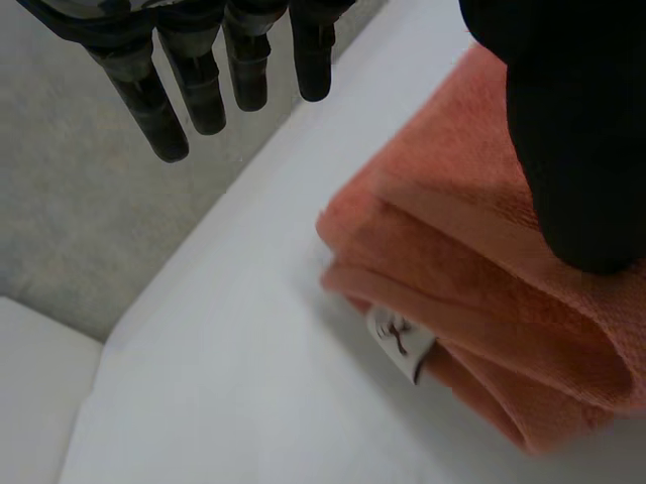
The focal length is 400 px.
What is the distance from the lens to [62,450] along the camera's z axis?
1.389 ft

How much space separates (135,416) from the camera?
346 mm

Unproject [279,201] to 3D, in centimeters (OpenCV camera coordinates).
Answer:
(-4.7, -4.6, 41.4)

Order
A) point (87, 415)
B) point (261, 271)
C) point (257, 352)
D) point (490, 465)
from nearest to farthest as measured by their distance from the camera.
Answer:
point (490, 465), point (257, 352), point (261, 271), point (87, 415)

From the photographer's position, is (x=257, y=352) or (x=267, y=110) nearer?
(x=257, y=352)

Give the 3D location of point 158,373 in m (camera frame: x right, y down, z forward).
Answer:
(-0.155, 0.120, 0.369)

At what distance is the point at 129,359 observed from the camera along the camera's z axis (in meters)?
0.466

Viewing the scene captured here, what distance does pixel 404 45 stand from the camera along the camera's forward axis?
0.431 m

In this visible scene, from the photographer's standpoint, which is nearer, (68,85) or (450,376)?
(450,376)

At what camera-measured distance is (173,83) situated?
1.886 feet

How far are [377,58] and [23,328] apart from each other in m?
0.596

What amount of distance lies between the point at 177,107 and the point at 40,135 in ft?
0.608

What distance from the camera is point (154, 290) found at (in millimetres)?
588

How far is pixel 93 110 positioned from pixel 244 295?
1.351 feet

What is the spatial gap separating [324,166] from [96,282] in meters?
0.458

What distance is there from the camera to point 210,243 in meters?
0.515

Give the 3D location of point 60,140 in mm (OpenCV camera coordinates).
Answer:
(-370, -147, 550)

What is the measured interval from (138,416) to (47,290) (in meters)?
0.378

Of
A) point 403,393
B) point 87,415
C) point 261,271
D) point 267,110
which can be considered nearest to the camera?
point 403,393

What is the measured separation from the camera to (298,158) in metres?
0.456

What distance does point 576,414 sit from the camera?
116 millimetres

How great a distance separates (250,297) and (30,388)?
13.77 inches
